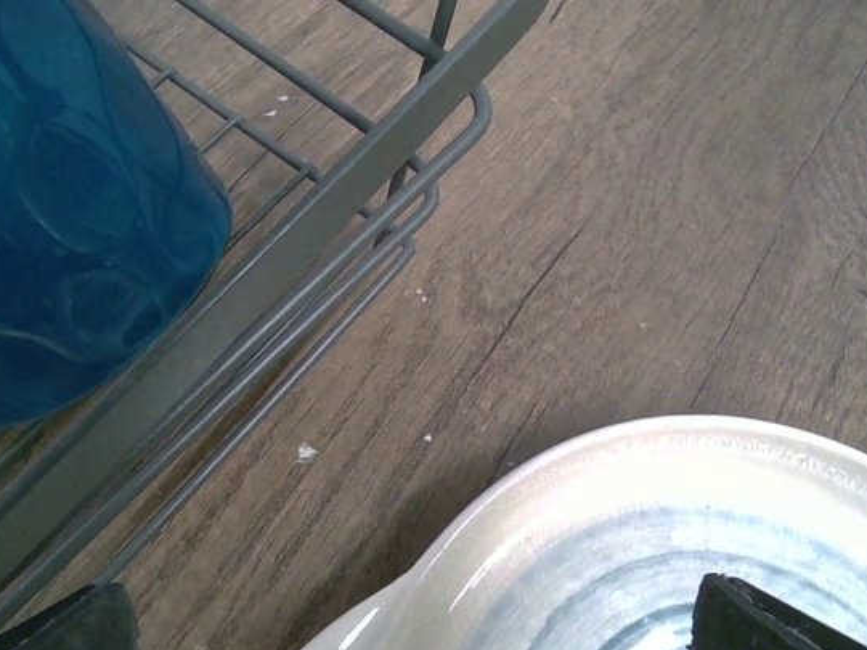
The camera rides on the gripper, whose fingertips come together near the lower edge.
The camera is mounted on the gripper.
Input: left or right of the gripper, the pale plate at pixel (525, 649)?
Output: right
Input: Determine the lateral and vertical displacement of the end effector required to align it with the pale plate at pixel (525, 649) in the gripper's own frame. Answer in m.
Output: right 0.028 and down 0.050
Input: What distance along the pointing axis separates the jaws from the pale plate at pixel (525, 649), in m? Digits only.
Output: 0.041
